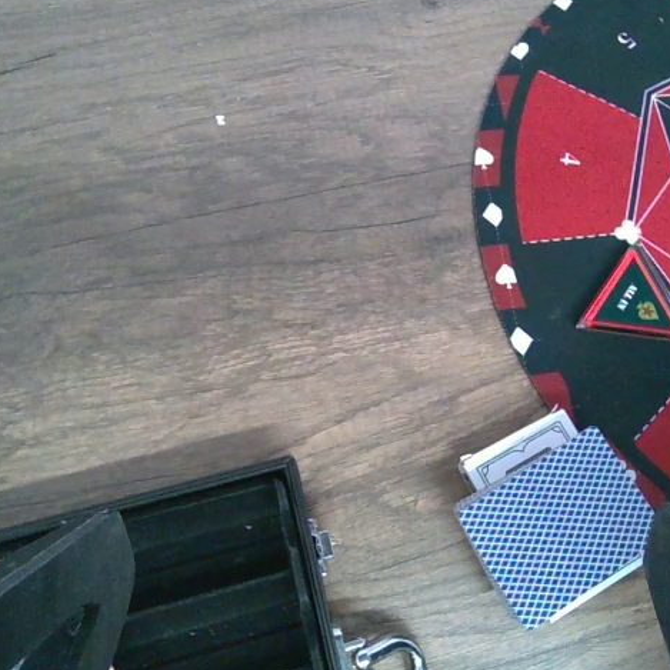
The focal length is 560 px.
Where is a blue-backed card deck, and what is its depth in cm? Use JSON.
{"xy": [559, 529], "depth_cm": 27.1}
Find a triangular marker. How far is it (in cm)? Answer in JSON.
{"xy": [632, 303], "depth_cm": 34.1}
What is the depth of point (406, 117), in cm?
37.6
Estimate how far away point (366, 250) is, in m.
0.348
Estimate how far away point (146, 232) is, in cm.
34.4
